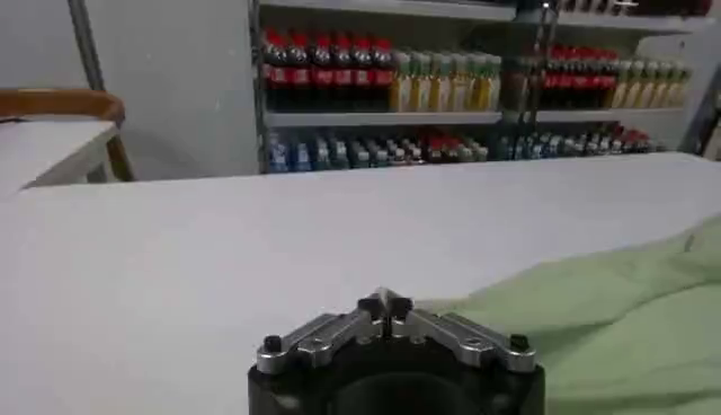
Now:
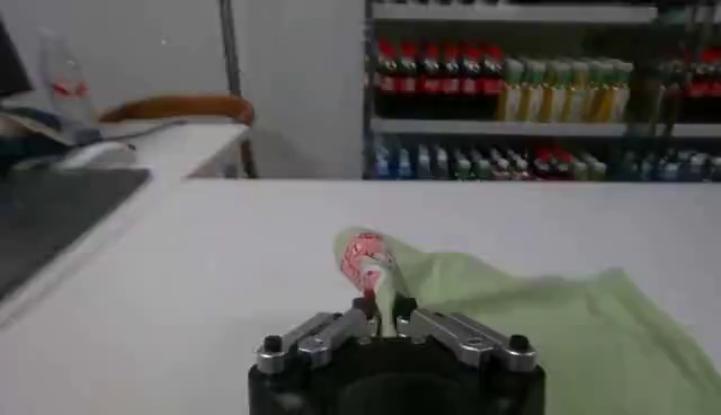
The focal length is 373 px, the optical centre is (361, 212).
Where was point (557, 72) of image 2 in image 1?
[440, 64]
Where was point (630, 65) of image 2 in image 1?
[499, 59]
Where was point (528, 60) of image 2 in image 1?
[414, 52]
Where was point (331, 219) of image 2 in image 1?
[231, 219]
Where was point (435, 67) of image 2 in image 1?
[326, 57]
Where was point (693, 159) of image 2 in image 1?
[551, 141]
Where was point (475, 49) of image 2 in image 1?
[365, 40]
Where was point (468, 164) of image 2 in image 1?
[367, 155]
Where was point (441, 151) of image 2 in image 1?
[339, 144]
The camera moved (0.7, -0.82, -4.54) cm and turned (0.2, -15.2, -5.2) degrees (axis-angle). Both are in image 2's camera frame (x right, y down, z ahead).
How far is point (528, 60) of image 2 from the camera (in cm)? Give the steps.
In image 1: (414, 52)
Lens distortion: small
Without the rotation = (414, 52) rotated by (-0.2, 15.2, 5.2) degrees = (537, 51)
Disparity in x = 537 - 528 = 9 px, too small to triangulate
Depth by eye: about 130.6 cm
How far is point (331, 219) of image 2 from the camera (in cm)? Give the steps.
In image 1: (231, 219)
Lens distortion: small
Without the rotation = (231, 219) rotated by (-0.2, 15.2, 5.2) degrees = (335, 213)
Disparity in y = 213 - 219 = -6 px, too small to triangulate
Depth by eye: about 49.8 cm
